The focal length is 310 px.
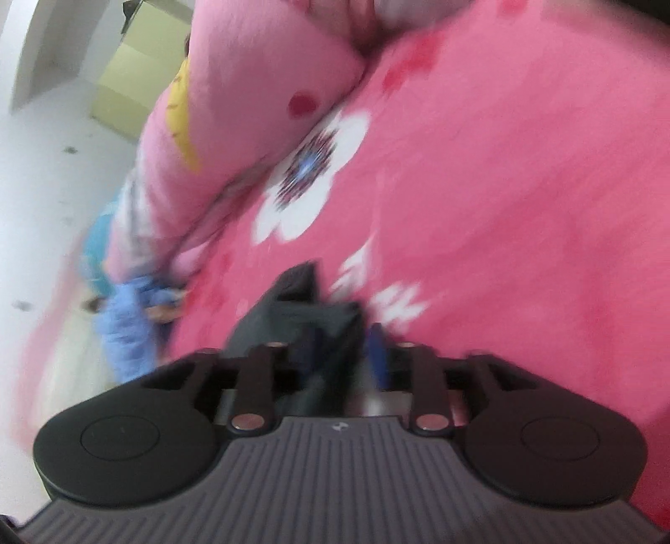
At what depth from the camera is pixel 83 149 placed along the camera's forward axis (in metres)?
1.598

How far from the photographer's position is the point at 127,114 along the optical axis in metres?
1.790

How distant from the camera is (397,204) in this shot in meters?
0.221

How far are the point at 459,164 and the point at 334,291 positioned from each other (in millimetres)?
128

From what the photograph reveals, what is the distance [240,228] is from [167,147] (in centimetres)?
20.0

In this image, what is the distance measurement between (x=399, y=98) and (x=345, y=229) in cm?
16.0

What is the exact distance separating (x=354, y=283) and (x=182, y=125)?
0.369 meters

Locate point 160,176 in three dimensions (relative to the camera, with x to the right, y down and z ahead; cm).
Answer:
(-32.7, -15.1, 49.5)

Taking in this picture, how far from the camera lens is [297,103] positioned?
1.320 feet

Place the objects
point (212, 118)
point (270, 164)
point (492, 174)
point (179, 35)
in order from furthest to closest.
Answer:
point (179, 35) > point (270, 164) > point (212, 118) > point (492, 174)

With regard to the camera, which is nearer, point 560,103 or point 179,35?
point 560,103

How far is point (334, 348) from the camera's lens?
0.139 metres

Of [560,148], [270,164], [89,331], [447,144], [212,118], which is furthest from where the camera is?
[89,331]

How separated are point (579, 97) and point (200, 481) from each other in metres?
0.221

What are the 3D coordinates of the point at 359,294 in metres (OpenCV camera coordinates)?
(0.014, 0.024, 0.209)

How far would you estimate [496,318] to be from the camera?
12.0cm

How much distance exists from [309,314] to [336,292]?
0.081m

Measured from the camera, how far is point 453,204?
17.5cm

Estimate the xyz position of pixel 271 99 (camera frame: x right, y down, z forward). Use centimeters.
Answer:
(-9.3, -22.1, 38.9)

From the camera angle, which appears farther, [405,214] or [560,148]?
[405,214]

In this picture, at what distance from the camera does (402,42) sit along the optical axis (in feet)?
1.184

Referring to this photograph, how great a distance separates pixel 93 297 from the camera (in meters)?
1.218
